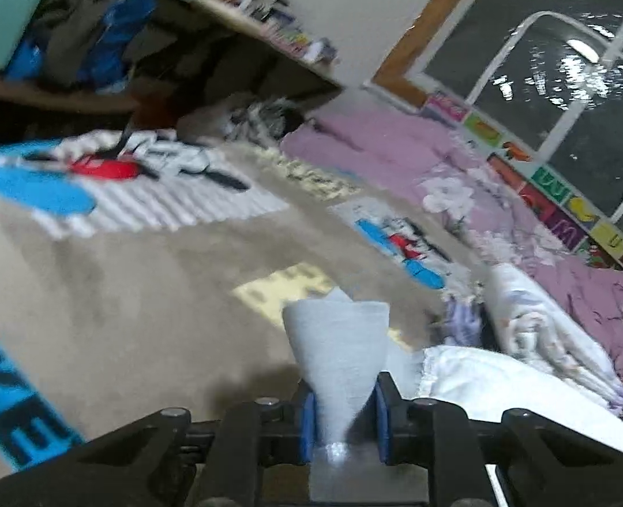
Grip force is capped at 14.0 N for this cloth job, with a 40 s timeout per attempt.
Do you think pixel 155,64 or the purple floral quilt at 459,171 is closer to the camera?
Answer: Pixel 155,64.
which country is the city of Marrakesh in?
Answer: Morocco
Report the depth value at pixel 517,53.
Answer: 57.1 in.
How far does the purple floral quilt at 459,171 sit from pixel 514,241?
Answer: 11.7 in.
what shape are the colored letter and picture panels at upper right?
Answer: roughly square
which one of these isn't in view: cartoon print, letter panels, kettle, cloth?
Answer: kettle
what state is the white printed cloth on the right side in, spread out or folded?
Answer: folded up
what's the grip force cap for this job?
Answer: The grip force is capped at 14.0 N.
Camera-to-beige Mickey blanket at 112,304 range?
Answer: 8.4 in.
